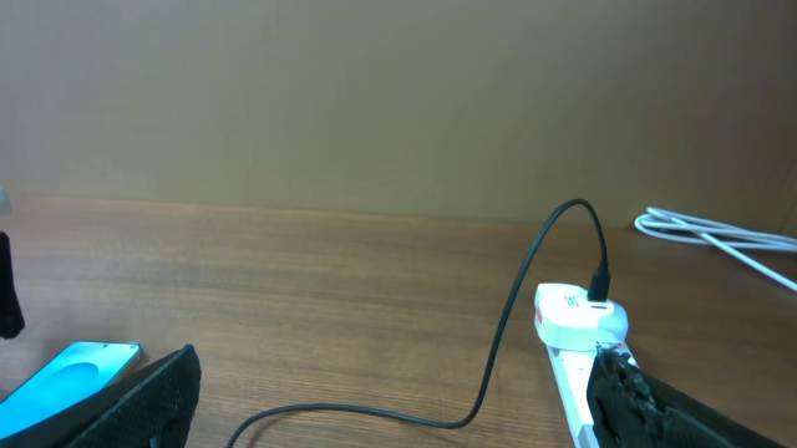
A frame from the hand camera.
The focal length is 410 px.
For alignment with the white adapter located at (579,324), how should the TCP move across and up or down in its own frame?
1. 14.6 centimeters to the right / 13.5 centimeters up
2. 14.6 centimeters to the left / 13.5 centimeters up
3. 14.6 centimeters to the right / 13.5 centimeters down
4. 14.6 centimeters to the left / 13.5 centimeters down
3
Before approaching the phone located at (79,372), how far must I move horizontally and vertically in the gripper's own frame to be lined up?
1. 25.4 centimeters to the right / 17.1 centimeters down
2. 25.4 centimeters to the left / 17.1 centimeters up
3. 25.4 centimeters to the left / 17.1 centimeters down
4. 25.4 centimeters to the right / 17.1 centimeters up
3
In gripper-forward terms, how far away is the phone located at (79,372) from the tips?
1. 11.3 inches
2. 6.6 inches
2
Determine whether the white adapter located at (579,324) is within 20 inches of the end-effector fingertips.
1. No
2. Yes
2
